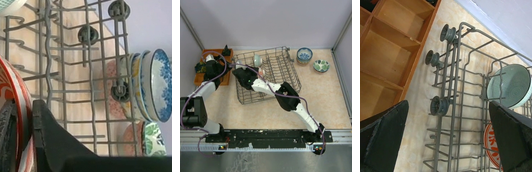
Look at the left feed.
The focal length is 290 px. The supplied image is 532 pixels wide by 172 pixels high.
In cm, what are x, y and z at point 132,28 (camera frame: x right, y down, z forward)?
(10.7, -13.8, 69.9)

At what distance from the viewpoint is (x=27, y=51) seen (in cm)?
34.9

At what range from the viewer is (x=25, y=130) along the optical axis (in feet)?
0.410

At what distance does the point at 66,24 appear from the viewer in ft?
1.498

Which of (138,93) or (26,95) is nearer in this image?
(26,95)

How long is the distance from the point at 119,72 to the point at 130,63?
0.075m

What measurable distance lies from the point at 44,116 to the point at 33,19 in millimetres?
282

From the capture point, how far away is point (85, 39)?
0.433 m

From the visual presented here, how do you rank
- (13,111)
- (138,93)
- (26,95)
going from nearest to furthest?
1. (13,111)
2. (26,95)
3. (138,93)

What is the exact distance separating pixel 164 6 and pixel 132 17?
0.068 meters

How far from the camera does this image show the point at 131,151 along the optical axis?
1.845ft

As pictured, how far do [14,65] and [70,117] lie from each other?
14.3 centimetres

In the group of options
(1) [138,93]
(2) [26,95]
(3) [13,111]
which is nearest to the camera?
(3) [13,111]

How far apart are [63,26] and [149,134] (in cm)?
32.6

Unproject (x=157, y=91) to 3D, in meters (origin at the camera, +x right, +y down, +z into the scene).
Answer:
(0.124, 0.008, 0.545)

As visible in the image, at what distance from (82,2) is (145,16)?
0.612ft

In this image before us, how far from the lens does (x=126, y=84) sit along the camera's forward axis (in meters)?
0.408

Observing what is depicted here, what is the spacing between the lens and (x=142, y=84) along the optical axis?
0.455m

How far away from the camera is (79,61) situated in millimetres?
480

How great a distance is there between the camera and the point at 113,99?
1.441ft

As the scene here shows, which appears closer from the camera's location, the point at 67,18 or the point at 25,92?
the point at 25,92

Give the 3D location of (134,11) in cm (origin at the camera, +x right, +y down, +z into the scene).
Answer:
(10.3, -16.3, 63.6)
